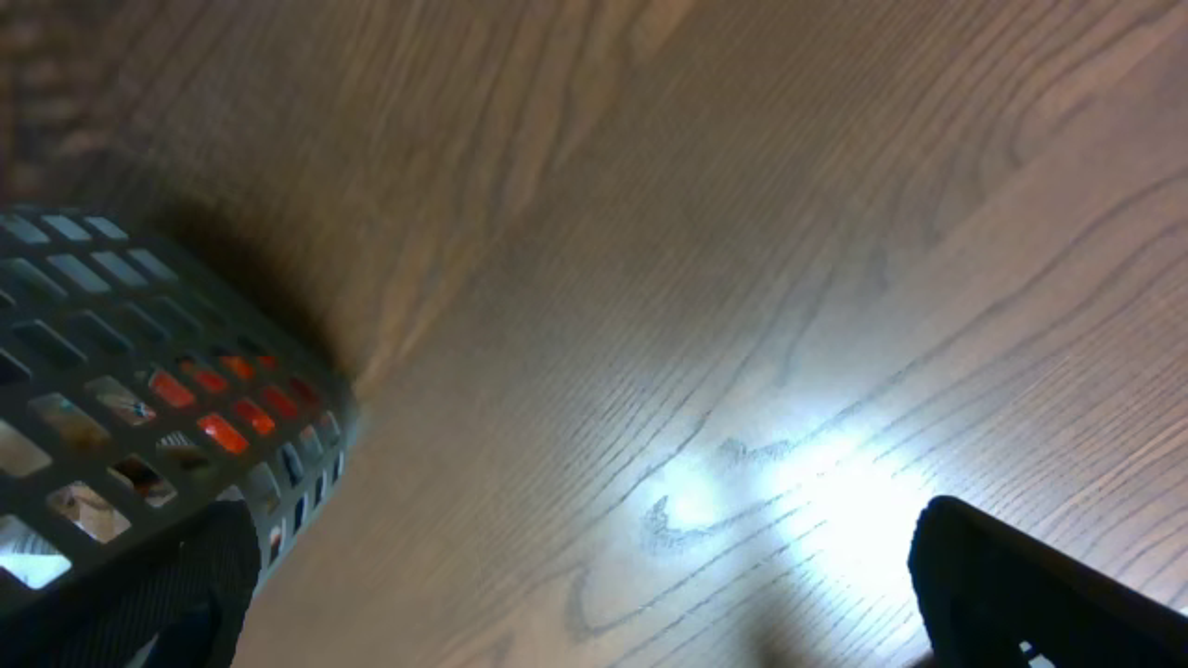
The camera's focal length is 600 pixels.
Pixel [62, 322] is 13.0cm above the table.
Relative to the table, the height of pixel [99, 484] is 17.7cm.
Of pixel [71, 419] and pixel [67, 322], pixel [71, 419] is higher.
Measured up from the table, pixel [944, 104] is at 0.0cm.
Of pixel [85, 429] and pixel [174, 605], pixel [85, 429] is lower.
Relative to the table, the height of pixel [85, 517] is 18.7cm.
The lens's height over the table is 34.3cm.
